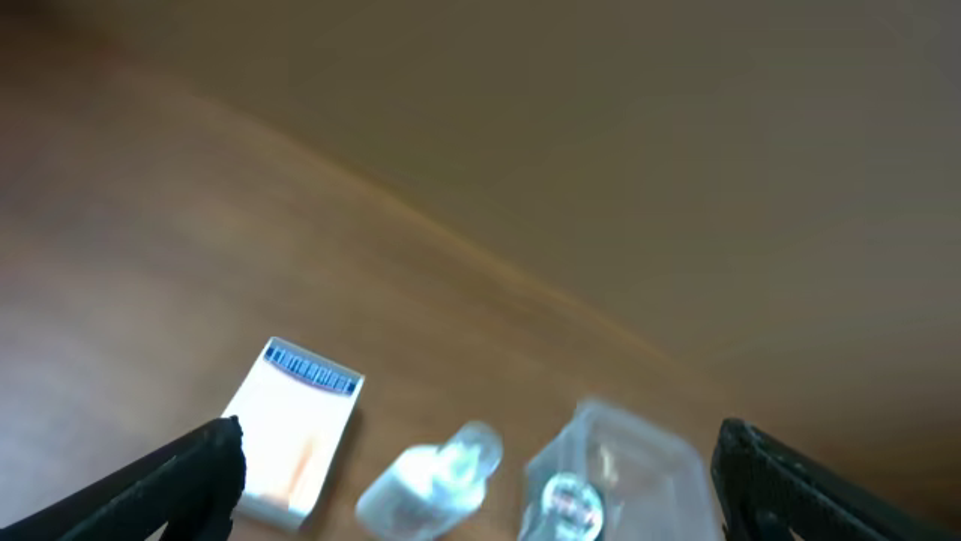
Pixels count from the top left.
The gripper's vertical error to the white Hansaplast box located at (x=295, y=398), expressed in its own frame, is 166 millimetres down.
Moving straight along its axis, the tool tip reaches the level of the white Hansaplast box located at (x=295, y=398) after 205 millimetres.
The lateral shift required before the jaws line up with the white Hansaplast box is 135 millimetres left.
